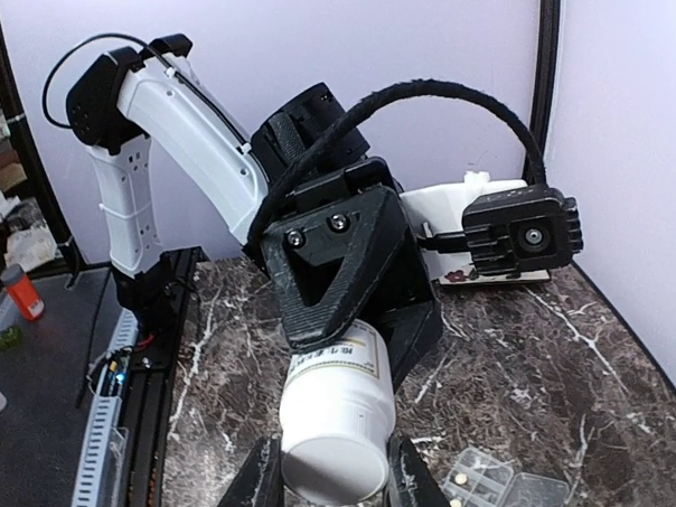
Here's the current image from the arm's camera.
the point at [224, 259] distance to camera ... 79.2 centimetres
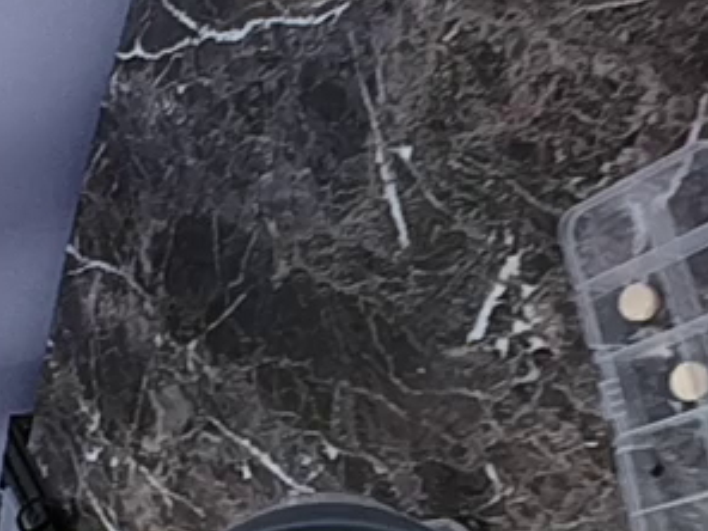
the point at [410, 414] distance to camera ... 33.6 centimetres
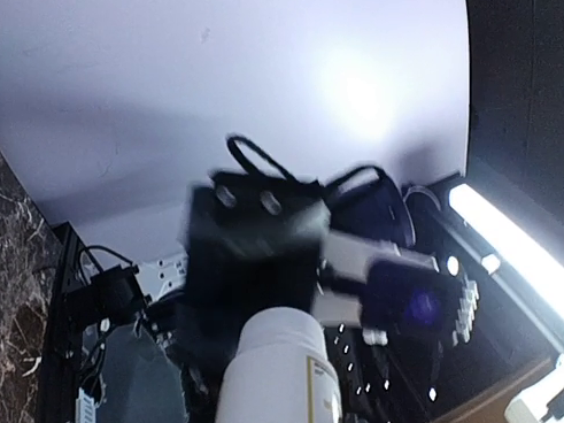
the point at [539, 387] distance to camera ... 45.4 centimetres
